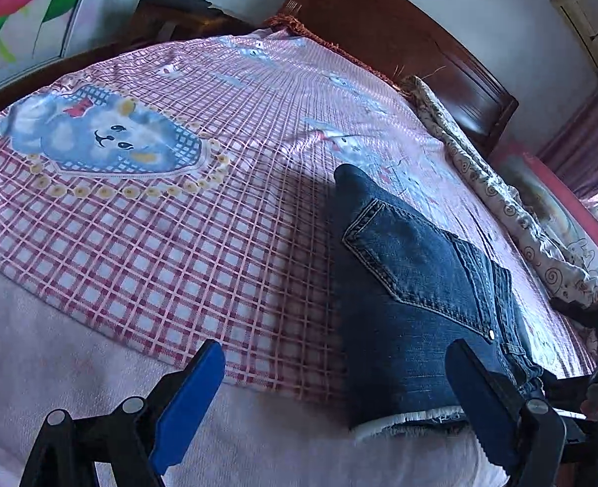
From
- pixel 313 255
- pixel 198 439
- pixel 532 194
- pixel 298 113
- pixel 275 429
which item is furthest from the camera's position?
pixel 532 194

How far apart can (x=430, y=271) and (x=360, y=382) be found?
0.334 ft

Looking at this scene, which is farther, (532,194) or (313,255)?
(532,194)

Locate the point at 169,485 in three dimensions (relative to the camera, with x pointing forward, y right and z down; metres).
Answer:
(0.089, -0.058, 0.097)

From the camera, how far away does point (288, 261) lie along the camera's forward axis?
0.687 feet

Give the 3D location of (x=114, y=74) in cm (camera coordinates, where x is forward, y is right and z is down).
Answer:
(25.5, -20.8, -18.7)

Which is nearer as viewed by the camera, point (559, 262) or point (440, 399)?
point (440, 399)

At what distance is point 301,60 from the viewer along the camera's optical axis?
882 millimetres

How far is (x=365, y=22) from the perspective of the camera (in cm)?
146.5

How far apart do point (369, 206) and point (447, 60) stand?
2012mm

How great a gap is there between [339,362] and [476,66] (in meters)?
2.254

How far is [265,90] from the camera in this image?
0.459 m

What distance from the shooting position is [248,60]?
0.569 m

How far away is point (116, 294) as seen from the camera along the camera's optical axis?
0.129 meters

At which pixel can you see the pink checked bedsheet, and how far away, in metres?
[159,238], 0.163 metres

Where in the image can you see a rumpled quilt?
[507,197]

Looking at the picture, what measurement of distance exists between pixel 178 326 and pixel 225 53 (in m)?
0.572

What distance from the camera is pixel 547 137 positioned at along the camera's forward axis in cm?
185.0

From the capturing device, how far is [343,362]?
0.176 meters
